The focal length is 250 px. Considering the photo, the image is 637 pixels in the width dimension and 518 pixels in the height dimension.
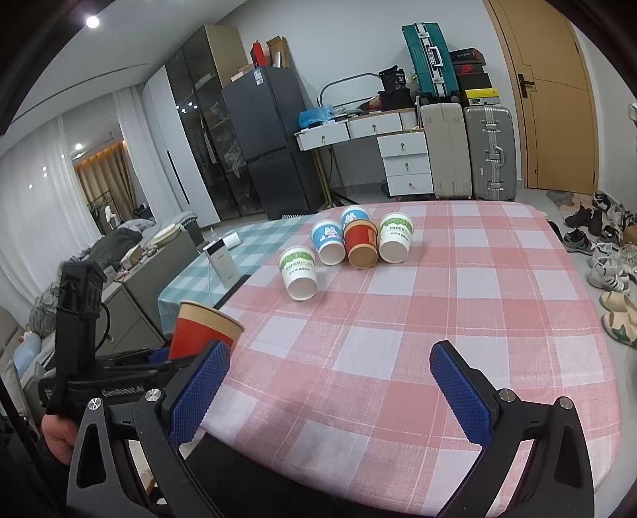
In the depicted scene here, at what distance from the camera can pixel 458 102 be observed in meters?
1.235

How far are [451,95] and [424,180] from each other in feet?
2.412

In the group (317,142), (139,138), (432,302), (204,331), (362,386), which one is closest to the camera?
(204,331)

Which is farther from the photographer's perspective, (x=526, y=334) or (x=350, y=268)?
(x=350, y=268)

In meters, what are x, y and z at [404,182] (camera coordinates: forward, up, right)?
(1.791, 0.735, 0.610)

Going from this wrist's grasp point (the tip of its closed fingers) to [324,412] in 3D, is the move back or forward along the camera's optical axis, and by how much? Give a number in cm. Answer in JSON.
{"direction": "forward", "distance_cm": 12.9}

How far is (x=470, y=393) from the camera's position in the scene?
0.222 ft

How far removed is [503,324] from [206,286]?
882 mm

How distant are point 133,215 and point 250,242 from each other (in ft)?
14.484

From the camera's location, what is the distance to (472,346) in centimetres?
26.7

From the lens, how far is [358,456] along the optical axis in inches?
7.96

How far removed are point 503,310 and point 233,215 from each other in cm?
316.2

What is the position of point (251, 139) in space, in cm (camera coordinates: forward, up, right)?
(201.5, 130.2, -74.1)

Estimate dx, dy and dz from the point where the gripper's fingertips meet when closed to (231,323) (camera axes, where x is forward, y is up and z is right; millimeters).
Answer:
(131, -20, -112)

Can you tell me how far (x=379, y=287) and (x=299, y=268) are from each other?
143mm

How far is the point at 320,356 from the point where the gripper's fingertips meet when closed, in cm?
21.7

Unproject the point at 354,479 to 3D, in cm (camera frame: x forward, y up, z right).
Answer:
(18.1, -20.7, 2.7)

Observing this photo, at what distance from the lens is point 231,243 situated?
1.049 metres

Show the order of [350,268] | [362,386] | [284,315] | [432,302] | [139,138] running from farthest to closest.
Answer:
[139,138]
[350,268]
[284,315]
[432,302]
[362,386]

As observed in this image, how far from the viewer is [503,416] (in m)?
0.051

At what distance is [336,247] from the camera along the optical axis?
495 mm

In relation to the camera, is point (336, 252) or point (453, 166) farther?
point (453, 166)

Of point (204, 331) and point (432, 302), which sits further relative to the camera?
point (432, 302)

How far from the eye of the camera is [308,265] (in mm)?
444

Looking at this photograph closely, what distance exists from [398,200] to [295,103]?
4.483 ft

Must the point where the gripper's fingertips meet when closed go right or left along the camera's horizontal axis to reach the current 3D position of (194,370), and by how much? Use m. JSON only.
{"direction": "left", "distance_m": 0.053}

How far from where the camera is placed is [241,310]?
0.474 m
